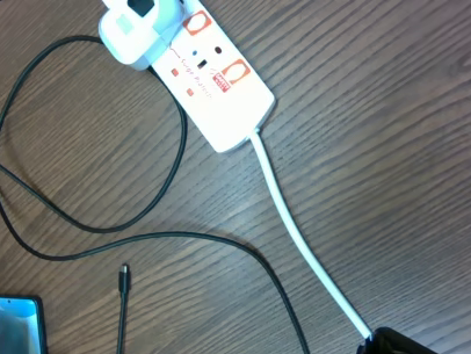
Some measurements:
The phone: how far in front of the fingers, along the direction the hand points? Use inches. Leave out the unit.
10.1

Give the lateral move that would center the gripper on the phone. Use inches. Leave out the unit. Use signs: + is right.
-7.7

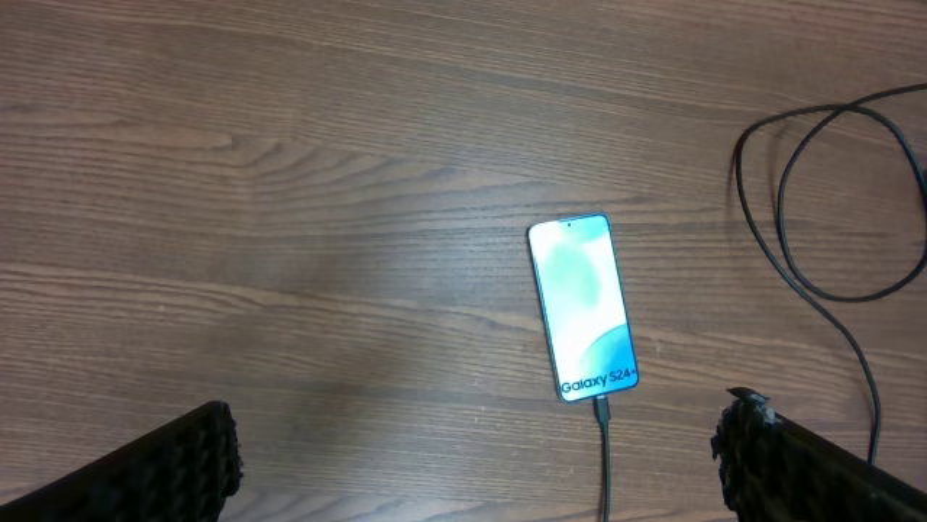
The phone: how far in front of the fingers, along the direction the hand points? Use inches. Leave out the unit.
11.7

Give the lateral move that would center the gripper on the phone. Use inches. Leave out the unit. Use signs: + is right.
3.9

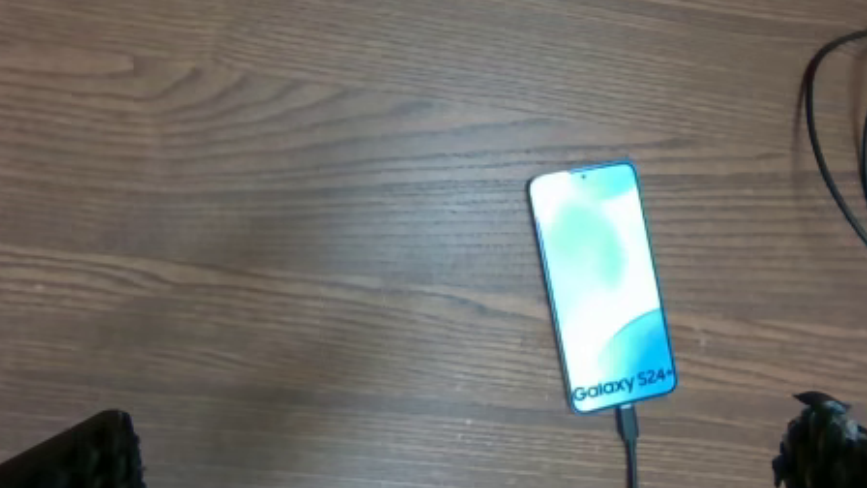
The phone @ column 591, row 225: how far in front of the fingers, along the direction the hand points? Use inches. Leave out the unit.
11.9

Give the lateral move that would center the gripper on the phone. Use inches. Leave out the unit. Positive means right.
3.8

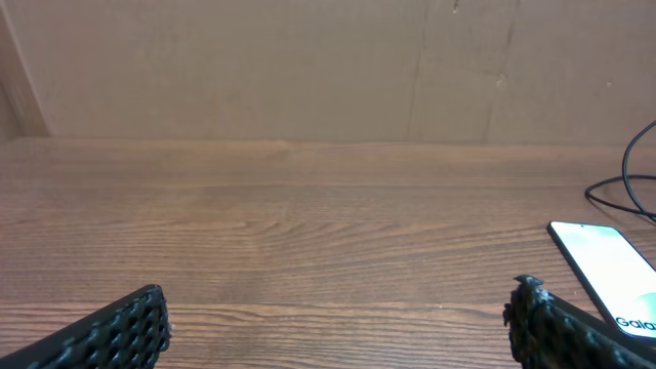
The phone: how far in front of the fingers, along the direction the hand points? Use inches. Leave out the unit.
7.2

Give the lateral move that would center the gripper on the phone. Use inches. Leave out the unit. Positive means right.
11.2

